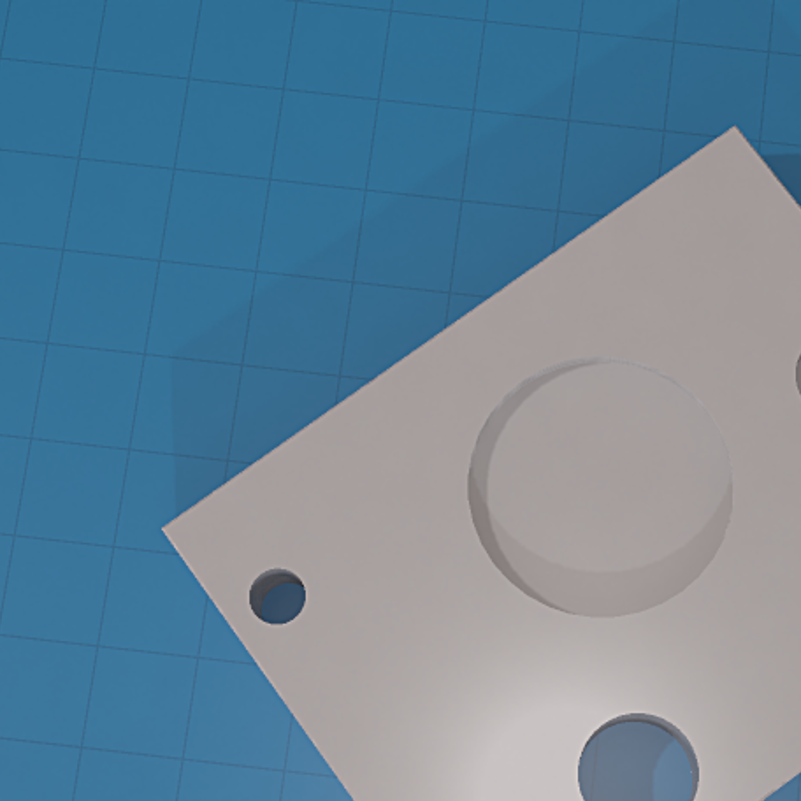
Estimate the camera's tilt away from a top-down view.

About 15°

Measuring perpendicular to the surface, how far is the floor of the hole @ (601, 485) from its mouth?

About 0.004 meters

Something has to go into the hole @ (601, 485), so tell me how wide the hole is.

About 0.052 meters

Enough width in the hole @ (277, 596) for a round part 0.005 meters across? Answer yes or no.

Yes

